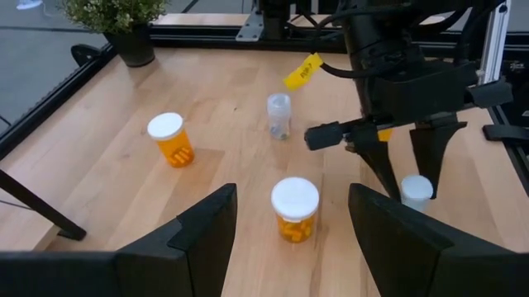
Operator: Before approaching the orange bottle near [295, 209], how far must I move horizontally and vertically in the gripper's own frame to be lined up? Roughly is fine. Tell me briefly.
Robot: The gripper should go 2cm to the right and 8cm down.
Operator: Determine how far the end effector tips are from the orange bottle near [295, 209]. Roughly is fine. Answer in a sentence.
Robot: From the end effector fingertips to the orange bottle near [295, 209] it is 14cm.
